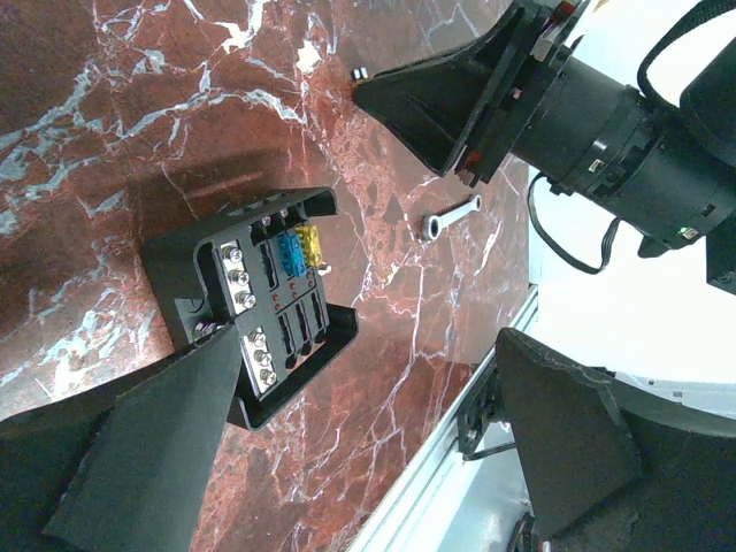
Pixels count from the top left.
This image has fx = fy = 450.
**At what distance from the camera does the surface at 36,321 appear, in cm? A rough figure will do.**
14 centimetres

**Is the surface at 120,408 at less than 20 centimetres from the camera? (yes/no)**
Yes

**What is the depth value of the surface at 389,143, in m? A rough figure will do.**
0.33 metres

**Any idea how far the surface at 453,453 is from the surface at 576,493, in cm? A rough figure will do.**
42 centimetres

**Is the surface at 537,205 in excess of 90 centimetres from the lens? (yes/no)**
No

